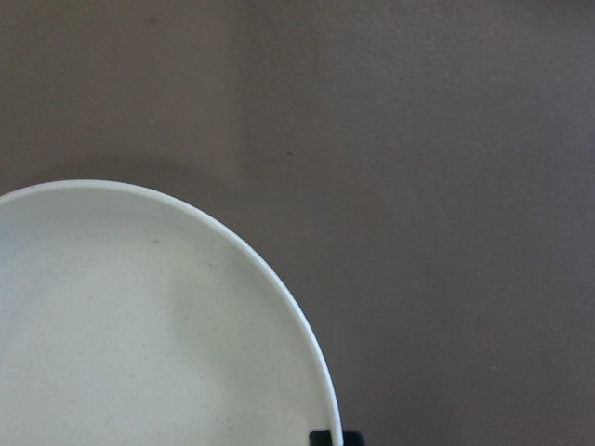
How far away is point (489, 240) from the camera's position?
164 millimetres

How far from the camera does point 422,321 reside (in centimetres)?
16.8

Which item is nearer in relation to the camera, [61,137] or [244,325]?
[244,325]

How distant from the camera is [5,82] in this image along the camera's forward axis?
19.5cm

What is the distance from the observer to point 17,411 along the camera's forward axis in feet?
0.561

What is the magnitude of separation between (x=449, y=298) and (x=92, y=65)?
0.592ft

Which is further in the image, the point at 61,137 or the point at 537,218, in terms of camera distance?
the point at 61,137

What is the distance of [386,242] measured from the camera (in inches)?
6.69

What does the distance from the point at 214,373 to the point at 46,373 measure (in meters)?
0.068

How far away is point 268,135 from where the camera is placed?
0.582ft

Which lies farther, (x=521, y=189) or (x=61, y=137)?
(x=61, y=137)

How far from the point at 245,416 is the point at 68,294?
0.085 m

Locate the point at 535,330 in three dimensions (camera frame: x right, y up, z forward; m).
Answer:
(0.089, -0.041, 0.162)

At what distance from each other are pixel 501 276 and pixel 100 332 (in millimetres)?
157

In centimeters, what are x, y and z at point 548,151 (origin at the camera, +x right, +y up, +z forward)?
(9.4, 2.6, 16.2)

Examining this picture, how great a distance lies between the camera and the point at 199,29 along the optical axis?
0.597ft

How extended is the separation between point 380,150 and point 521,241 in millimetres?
63

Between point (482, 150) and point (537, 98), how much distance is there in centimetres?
2.8

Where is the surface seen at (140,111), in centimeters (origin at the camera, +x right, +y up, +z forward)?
(-6.8, 4.8, 18.6)

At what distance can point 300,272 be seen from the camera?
0.175 metres

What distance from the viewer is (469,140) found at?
16.6 centimetres
